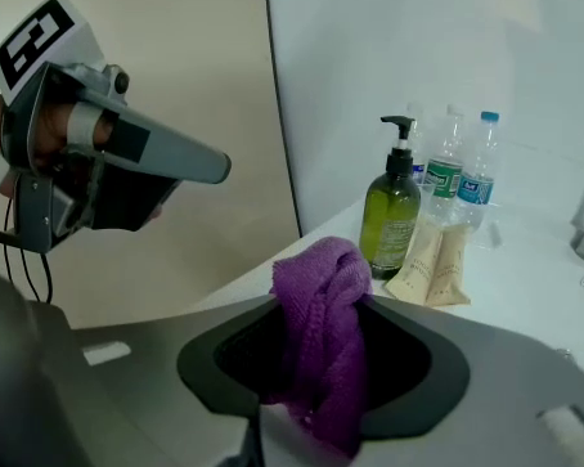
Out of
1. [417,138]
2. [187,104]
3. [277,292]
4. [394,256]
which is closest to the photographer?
[277,292]

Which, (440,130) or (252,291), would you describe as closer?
(252,291)

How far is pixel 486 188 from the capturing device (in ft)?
0.73

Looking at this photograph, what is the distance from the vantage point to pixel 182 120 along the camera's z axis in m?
0.41

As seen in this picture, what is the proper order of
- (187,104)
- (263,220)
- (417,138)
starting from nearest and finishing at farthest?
1. (417,138)
2. (187,104)
3. (263,220)

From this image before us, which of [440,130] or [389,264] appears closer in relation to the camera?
[389,264]

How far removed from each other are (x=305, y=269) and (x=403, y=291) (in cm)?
14.2

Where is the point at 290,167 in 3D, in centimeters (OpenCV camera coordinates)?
(-1.1, -22.4, 64.6)

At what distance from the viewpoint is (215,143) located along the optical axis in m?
0.47

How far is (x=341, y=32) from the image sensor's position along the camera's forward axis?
328 millimetres

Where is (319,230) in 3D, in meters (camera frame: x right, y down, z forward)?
(0.041, -0.003, 0.287)

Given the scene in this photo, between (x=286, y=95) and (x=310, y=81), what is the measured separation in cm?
10.6

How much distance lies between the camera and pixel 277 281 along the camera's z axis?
0.10m

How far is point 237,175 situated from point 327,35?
46.5 cm

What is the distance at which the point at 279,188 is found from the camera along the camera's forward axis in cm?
62.5

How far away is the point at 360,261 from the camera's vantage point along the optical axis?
0.10 m

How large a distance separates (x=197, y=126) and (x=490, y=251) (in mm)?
681

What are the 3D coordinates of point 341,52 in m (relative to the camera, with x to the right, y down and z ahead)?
(0.107, -0.461, 0.357)

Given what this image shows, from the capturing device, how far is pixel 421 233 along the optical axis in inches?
10.59

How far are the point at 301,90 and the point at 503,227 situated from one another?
63.6 centimetres

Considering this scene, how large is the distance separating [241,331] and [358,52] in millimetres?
565

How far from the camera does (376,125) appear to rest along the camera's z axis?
0.39 metres

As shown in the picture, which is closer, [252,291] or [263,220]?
[252,291]
